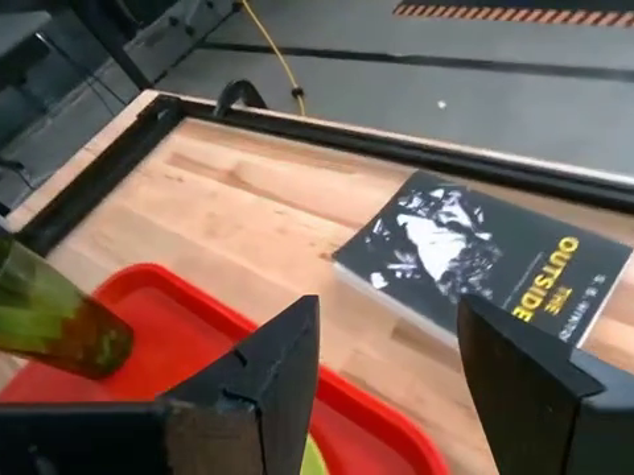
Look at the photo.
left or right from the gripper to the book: right
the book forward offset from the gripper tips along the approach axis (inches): 9.4
